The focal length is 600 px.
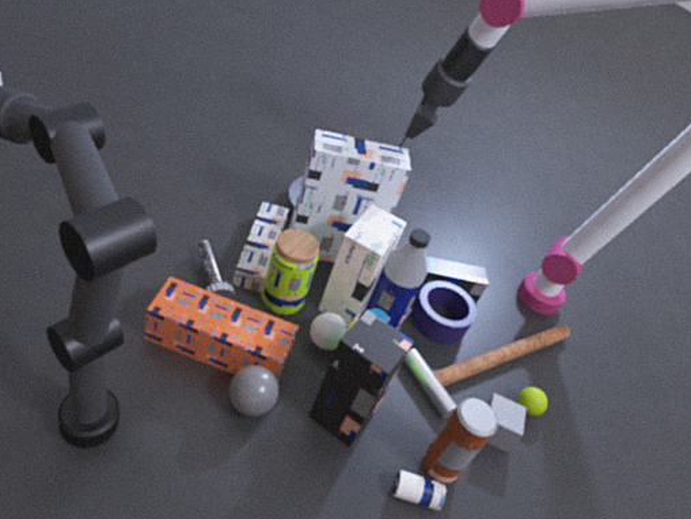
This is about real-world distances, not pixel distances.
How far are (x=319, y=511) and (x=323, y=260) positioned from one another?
44.3 centimetres

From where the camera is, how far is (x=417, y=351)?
0.956 meters

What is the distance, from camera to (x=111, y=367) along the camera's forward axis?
81.9cm

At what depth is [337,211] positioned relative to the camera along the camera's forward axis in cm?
99.3

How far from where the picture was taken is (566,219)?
1.385 m

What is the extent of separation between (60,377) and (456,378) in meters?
0.577

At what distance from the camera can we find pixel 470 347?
1026 millimetres

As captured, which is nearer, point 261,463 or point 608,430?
point 261,463

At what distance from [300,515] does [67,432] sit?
30.2 cm

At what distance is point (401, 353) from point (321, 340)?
19.8 centimetres

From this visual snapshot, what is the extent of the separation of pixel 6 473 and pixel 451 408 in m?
0.588

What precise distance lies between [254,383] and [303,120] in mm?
787

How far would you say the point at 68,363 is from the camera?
2.008 ft

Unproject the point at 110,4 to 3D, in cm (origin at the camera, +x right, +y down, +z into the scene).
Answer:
(-63.8, -69.2, 156.7)

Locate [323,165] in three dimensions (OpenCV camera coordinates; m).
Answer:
(-0.034, -0.148, 0.928)

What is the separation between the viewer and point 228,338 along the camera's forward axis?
822 mm

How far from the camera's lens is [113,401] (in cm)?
74.8

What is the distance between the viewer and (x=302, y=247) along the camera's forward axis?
894 mm

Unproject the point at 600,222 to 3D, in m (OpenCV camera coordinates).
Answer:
(0.416, -0.062, 0.995)
